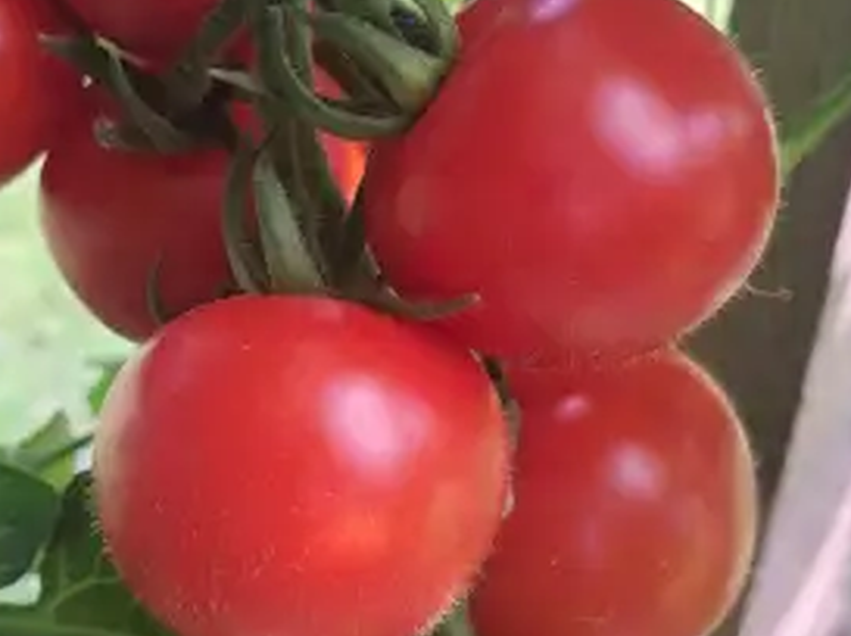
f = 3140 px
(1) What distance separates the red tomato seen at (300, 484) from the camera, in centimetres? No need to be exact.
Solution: The camera is 33cm from the red tomato seen at (300, 484).
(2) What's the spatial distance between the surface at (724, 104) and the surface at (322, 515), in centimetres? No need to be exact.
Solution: About 6cm apart.
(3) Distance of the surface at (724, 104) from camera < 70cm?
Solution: yes
